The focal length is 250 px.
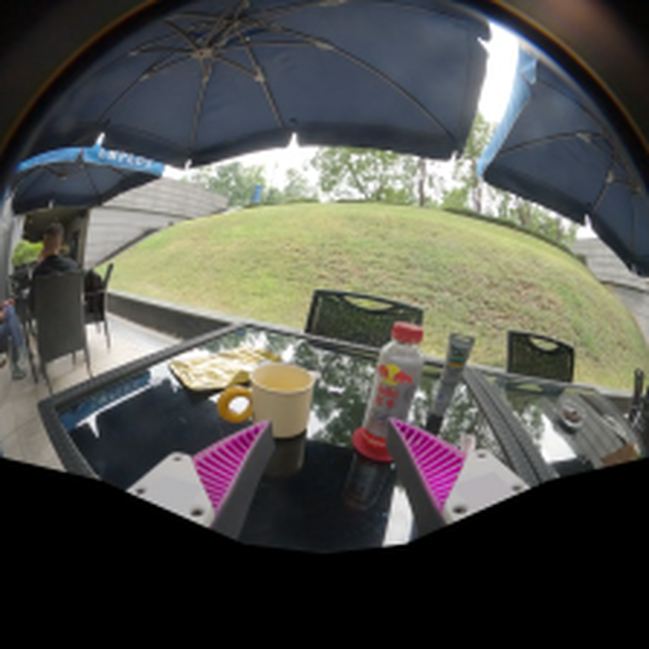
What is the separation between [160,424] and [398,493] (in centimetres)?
33.6

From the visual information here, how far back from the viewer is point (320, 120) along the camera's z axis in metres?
1.431

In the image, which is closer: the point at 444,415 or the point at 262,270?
the point at 444,415

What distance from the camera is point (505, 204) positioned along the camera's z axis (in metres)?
3.656

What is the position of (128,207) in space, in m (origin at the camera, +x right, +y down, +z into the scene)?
(-5.328, -3.175, 4.674)

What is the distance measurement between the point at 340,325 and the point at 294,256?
310.5cm

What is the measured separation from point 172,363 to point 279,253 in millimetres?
3748

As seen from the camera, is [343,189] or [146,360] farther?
[343,189]

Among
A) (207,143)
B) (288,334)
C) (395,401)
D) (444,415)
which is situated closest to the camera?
(395,401)

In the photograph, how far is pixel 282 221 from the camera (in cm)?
474.4

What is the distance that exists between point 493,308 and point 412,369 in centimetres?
348.3

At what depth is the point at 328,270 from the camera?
3.595 metres

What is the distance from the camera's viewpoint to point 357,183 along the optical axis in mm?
4490

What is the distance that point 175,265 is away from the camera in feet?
13.420

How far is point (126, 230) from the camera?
4.860 m

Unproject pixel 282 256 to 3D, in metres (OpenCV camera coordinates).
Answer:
(-0.678, -1.080, 3.922)

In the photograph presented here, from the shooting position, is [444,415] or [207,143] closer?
[444,415]

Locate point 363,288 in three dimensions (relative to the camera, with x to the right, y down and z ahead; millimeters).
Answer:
(511, -473, 3311)

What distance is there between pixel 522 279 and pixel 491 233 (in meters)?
1.405

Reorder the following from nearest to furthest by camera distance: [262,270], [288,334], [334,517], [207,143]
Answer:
[334,517] → [288,334] → [207,143] → [262,270]

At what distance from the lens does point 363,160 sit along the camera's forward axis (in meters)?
4.310

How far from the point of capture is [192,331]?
2.354m

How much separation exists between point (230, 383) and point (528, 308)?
13.407ft
